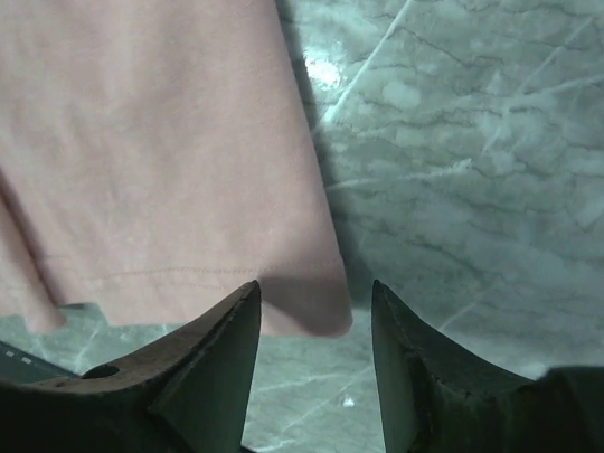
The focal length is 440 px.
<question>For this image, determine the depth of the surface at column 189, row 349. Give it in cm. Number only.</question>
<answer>8.9</answer>
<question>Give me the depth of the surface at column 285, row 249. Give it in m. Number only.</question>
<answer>0.149</answer>
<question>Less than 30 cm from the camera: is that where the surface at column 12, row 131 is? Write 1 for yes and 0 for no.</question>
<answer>1</answer>
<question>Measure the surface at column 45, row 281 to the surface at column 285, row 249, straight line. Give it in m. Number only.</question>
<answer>0.126</answer>
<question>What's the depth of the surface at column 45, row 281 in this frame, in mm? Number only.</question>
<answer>206</answer>
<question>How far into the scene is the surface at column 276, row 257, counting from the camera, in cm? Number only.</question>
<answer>15.2</answer>
